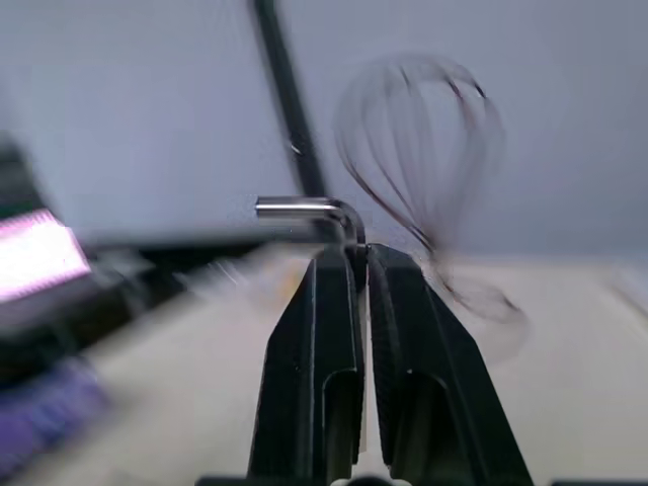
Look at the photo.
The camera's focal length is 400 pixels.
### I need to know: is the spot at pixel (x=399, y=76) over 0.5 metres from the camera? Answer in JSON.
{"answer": true}

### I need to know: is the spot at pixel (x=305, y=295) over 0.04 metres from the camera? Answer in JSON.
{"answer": true}

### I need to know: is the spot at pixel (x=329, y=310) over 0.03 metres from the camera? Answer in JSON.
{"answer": true}

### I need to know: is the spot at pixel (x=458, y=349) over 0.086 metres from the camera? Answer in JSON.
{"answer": false}

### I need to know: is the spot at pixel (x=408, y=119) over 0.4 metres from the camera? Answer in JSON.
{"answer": true}

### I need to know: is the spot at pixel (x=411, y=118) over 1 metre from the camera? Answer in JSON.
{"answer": false}

